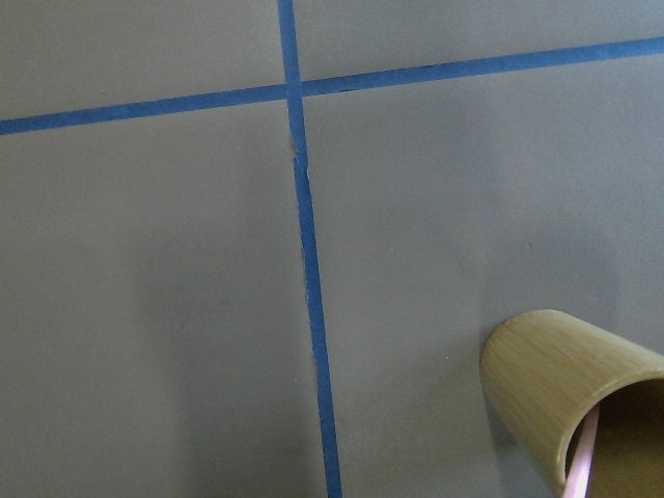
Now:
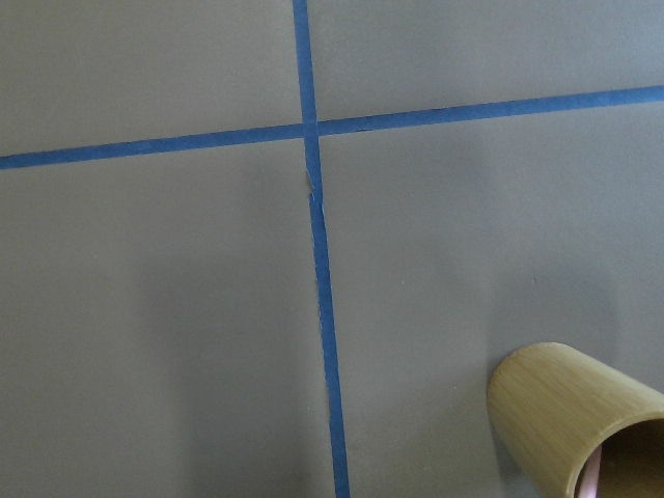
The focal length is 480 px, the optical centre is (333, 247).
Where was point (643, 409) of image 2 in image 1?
[640, 368]
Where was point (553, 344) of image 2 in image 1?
[548, 311]
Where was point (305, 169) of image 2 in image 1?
[289, 132]
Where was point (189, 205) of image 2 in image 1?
[169, 172]
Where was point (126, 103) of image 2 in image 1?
[101, 66]
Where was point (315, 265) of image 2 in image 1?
[301, 232]
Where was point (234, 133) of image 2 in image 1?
[214, 95]
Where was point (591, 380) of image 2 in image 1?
[586, 343]
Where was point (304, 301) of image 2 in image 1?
[290, 270]
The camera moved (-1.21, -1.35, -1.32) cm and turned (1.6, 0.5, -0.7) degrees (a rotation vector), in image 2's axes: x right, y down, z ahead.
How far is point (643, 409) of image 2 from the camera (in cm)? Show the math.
Match in image 1: (640, 368)
Lens distortion: small
Without the rotation = (640, 368) rotated by (-1.6, -0.5, 0.7) degrees = (635, 385)
Disparity in y = 385 − 409 = -24 px
Pixels from centre = 385 − 247 = 138 px
Depth = (focal length × move down − pixels from centre × move ahead) / disparity = (480 × (-1.35) − 138 × (-1.32)) / (-24) = (-648 − (-182.16)) / (-24) = -465.84 / (-24) = 19.4 cm
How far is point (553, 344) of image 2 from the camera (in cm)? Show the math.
Match in image 1: (548, 311)
Lens distortion: small
Without the rotation = (548, 311) rotated by (-1.6, -0.5, 0.7) degrees = (543, 327)
Disparity in y = 327 − 344 = -17 px
Pixels from centre = 327 − 247 = 80 px
Depth = (focal length × move down − pixels from centre × move ahead) / disparity = (480 × (-1.35) − 80 × (-1.32)) / (-17) = (-648 − (-105.6)) / (-17) = -542.4 / (-17) = 31.9 cm
